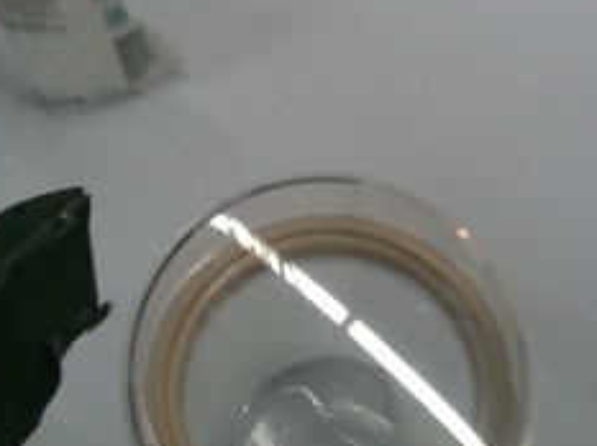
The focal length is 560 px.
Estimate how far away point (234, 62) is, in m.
0.33
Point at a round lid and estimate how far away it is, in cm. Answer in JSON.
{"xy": [326, 367], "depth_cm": 21.0}
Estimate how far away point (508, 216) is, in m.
0.25
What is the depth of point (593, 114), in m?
0.28
